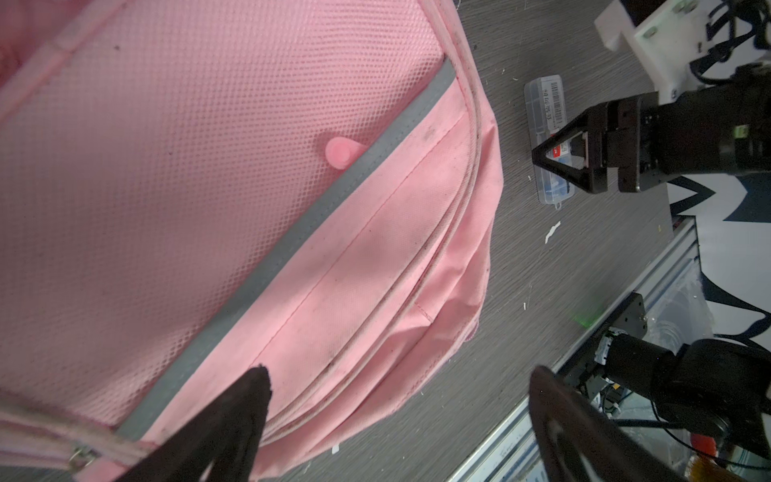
Keeping the gripper fixed, to line up with it the grey strip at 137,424 would have to be pushed in this view to the right.
The pink bag at 253,179 lies, in relation to the grey strip, on the right side of it in the image.
The way the pink bag at 253,179 must go, vertically in the frame, to land at the grey strip is down.
